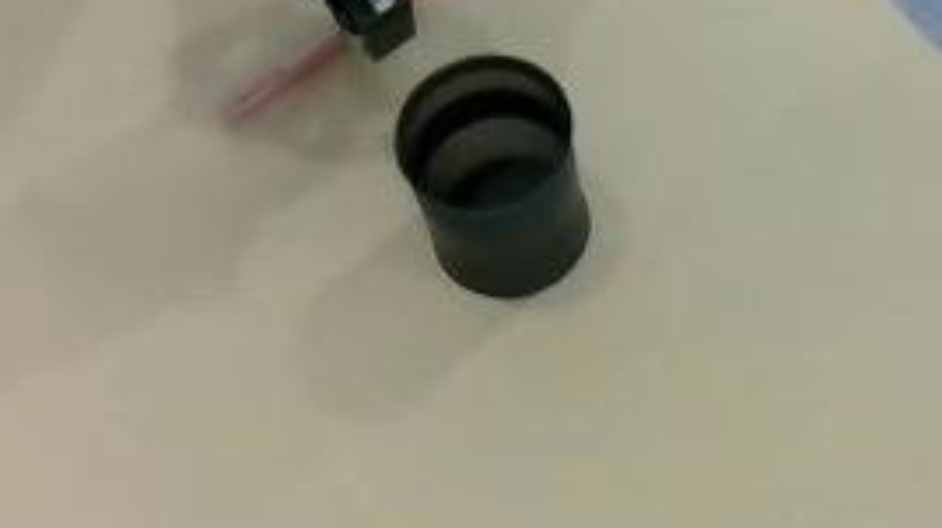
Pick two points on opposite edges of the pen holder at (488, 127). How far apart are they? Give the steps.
True span ≈ 11.8 cm
Edge pixels: (472, 61), (510, 296)
Span in the image = sqrt((510 - 472)^2 + (296 - 61)^2) = 238 px
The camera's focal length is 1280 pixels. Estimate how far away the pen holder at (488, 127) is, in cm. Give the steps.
Distance = focal length * true span / span in the image = 1280 * 11.8 / 238 = 63.5 cm
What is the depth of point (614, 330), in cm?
62.9
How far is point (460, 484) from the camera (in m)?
0.599
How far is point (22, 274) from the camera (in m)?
0.651
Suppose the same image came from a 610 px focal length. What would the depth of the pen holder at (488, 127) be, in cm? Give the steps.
Distance = focal length * true span / span in the image = 610 * 11.8 / 238 = 30.2 cm
